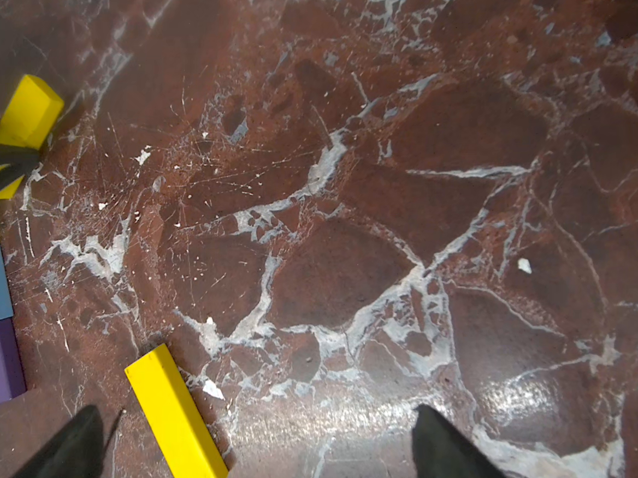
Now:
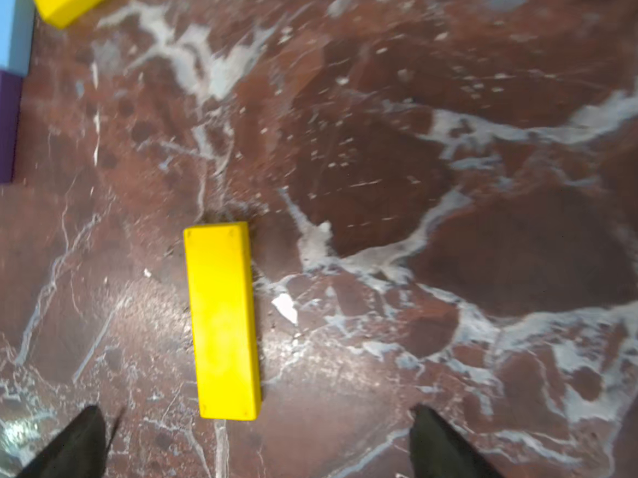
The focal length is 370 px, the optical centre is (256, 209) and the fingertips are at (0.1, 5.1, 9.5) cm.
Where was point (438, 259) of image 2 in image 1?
[283, 306]
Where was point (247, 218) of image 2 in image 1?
[164, 340]
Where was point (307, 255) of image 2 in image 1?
[208, 345]
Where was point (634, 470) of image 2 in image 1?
[489, 392]
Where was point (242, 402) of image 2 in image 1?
[206, 475]
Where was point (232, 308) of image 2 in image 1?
[172, 409]
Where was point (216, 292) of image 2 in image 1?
[158, 402]
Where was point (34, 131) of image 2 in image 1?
[29, 348]
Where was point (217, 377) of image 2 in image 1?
[183, 465]
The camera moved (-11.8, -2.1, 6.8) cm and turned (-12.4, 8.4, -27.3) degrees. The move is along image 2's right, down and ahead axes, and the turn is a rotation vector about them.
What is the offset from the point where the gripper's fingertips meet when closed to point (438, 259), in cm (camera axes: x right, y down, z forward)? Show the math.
Match in image 1: (283, 306)
Lens distortion: small
Without the rotation = (283, 306) rotated by (12.4, -8.4, 27.3) degrees = (203, 216)
Parallax in x = 203 - 438 = -235 px
Pixels from centre = 203 - 256 = -53 px
Depth = (focal length * move right - pixels from centre * move ahead) / parallax = (370 * (-11.8) - (-53) * 6.8) / (-235) = (-4366 - (-360.4)) / (-235) = -4005.6 / (-235) = 17.0 cm
Right of the camera = (x - centre x) * depth / focal length = (438 - 256) * 17.0 / 370 = 8.4 cm
Down from the camera = (y - centre y) * depth / focal length = (259 - 209) * 17.0 / 370 = 2.3 cm
From the fingertips = (right, down, depth) - fingertips = (8.4, 2.3, 17.0) - (0.1, 5.1, 9.5) = (8.3, -2.8, 7.5) cm
Between the fingers? no
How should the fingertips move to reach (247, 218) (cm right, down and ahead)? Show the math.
Match in image 1: (164, 340)
Lens distortion: small
Without the rotation = (164, 340) rotated by (12.4, -8.4, 27.3) degrees = (77, 193)
Parallax in x = 77 - 247 = -170 px
Pixels from centre = 77 - 256 = -179 px
Depth = (focal length * move right - pixels from centre * move ahead) / parallax = (370 * (-11.8) - (-179) * 6.8) / (-170) = (-4366 - (-1217.2)) / (-170) = -3148.8 / (-170) = 18.5 cm
Right of the camera = (x - centre x) * depth / focal length = (247 - 256) * 18.5 / 370 = -0.5 cm
Down from the camera = (y - centre y) * depth / focal length = (218 - 209) * 18.5 / 370 = 0.5 cm
From the fingertips = (right, down, depth) - fingertips = (-0.5, 0.5, 18.5) - (0.1, 5.1, 9.5) = (-0.6, -4.6, 9.0) cm
Between the fingers? no
